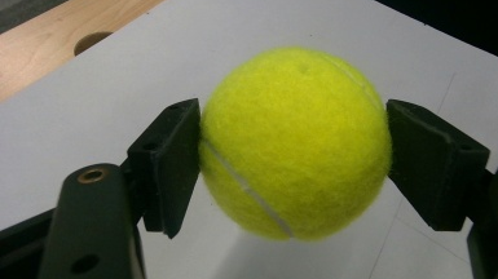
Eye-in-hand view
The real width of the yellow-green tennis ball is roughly 5cm.
